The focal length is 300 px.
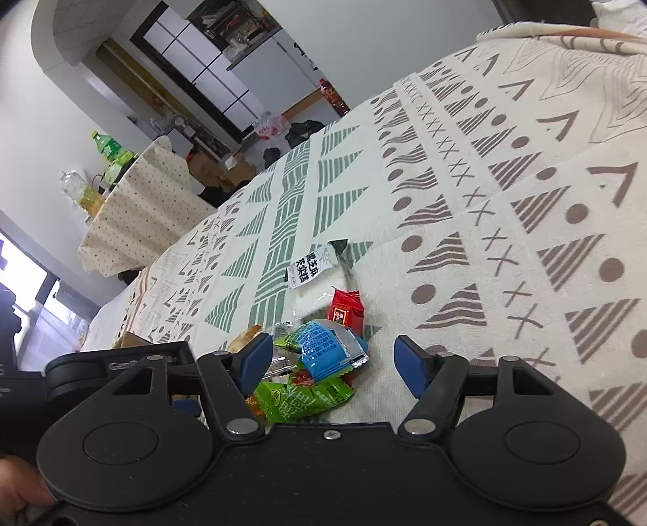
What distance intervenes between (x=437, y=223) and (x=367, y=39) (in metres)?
1.271

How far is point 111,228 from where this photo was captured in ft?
2.558

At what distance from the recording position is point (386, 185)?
0.283 m

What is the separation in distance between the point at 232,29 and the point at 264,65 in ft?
2.147

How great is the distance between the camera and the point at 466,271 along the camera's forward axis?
18.2cm

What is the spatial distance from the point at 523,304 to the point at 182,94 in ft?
11.606

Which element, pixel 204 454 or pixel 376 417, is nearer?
pixel 204 454

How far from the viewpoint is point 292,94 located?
231.0 centimetres

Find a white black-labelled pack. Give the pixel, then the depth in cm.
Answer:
[311,266], 24.9 cm

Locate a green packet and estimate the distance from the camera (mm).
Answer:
(303, 398), 176 mm

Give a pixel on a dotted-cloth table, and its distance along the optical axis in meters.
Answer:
(141,211), 0.835 meters

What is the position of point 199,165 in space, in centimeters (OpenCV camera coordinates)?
(-95.7, -72.5, 195.6)

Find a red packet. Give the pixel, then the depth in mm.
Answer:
(344,309), 193 mm

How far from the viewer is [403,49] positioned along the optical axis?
3.500 feet

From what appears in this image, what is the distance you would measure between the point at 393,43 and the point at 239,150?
2268mm

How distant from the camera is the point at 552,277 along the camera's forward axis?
0.451ft

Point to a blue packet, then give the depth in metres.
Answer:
(327,352), 0.168 metres

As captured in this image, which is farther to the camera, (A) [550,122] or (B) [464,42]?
(B) [464,42]

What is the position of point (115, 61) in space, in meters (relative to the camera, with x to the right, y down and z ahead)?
(-2.336, -2.200, 2.031)

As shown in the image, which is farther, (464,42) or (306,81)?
(306,81)

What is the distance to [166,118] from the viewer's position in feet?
8.552

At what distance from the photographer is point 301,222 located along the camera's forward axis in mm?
352
